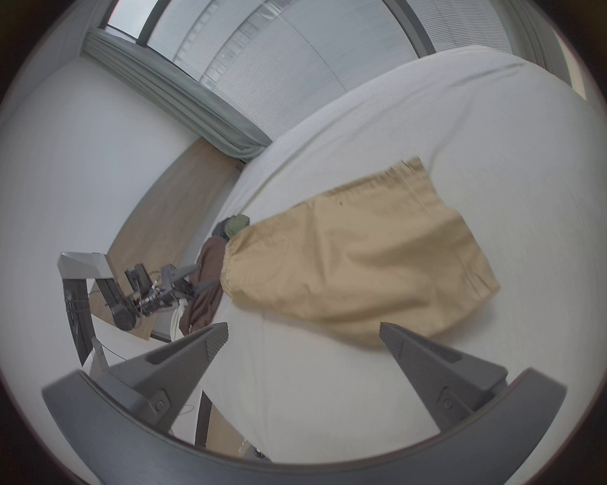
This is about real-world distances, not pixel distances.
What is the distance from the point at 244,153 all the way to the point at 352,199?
124.9 cm

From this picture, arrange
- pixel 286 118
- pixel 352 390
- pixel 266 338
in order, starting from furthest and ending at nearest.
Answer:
pixel 286 118, pixel 266 338, pixel 352 390

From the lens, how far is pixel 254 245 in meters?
0.39

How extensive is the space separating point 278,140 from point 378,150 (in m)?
1.04

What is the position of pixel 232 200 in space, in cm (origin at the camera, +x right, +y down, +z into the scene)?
(-42.6, -25.4, 92.9)

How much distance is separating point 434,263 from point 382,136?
1.058ft

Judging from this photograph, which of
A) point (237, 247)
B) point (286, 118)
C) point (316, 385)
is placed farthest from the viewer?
point (286, 118)

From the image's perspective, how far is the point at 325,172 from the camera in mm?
393

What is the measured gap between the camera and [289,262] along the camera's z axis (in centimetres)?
27.7

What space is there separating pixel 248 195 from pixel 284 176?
0.27 meters

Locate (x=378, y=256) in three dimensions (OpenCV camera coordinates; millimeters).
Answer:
(91, 16, 186)

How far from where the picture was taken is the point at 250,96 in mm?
939

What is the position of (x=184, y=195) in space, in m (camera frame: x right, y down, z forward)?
(-0.788, -0.316, 0.919)

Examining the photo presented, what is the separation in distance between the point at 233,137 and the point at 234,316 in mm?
1292

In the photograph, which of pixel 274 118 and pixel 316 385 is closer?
pixel 316 385

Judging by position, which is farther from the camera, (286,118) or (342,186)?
(286,118)

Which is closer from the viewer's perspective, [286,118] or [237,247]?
[237,247]

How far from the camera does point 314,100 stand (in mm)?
939

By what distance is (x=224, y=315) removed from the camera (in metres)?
0.39

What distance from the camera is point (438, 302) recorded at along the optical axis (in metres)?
0.13

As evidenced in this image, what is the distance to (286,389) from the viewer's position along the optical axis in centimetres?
18.4

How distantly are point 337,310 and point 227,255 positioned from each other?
34.8 cm

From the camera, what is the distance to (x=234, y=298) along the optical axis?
1.123ft
